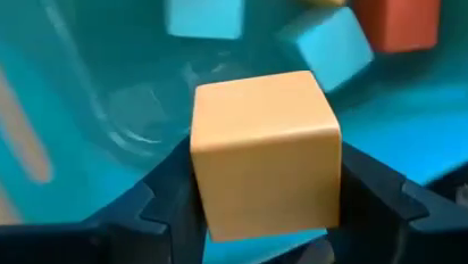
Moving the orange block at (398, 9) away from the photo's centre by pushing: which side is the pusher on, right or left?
left
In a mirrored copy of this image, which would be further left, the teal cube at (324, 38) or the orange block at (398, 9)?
the orange block
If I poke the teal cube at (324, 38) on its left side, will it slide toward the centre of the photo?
no
